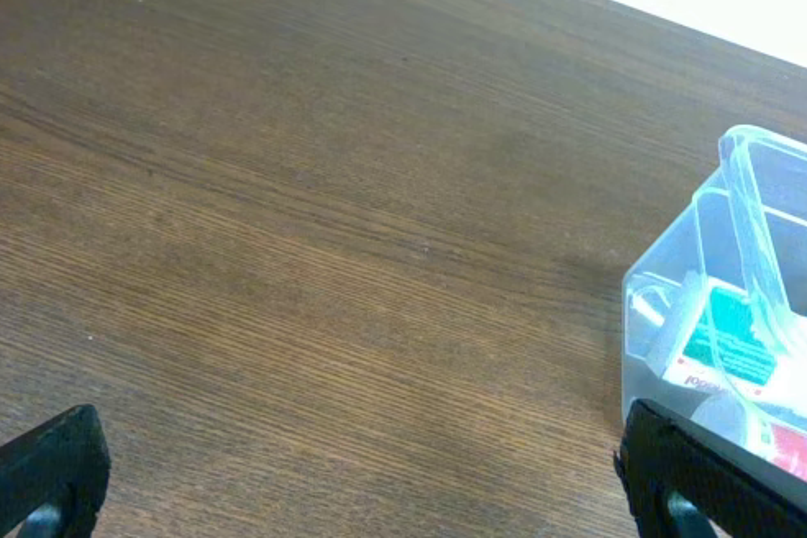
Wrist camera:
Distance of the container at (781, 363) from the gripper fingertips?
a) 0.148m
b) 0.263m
a)
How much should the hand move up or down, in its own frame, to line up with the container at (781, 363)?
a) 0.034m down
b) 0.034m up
a)
